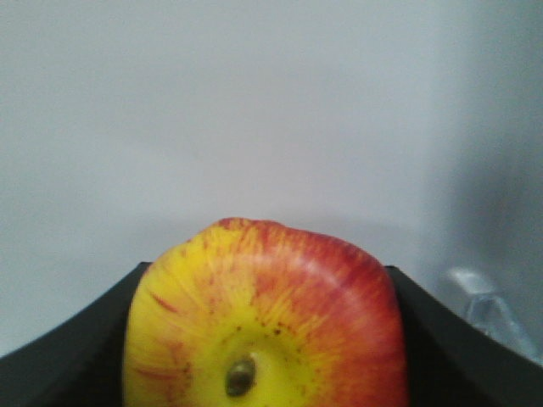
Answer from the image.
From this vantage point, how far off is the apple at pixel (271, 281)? It's roughly 90 millimetres from the lens.
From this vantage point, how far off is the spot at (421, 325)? It's roughly 88 millimetres from the lens.
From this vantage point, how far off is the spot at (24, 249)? It's roughly 163 millimetres from the lens.
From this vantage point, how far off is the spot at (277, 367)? It's roughly 89 millimetres from the lens.
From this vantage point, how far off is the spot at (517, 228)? It's roughly 149 millimetres from the lens.
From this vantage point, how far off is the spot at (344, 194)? It's roughly 155 millimetres from the lens.
